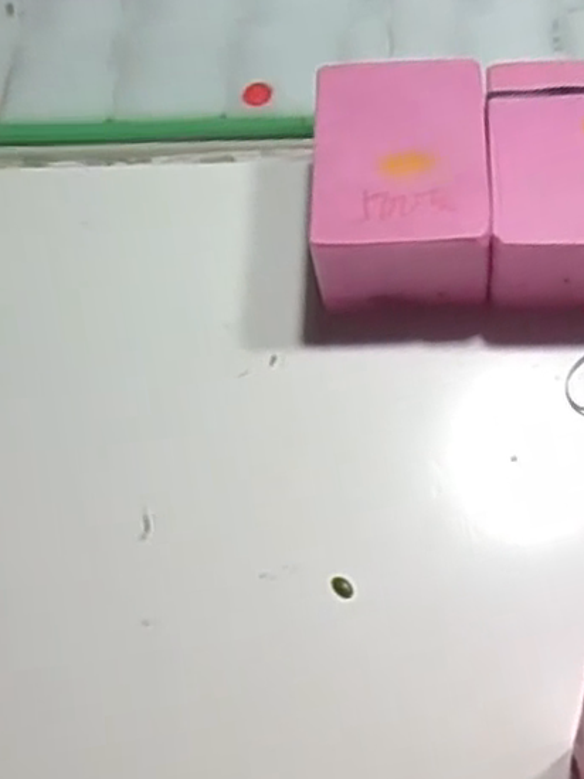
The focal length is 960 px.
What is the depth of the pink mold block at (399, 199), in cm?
28.0
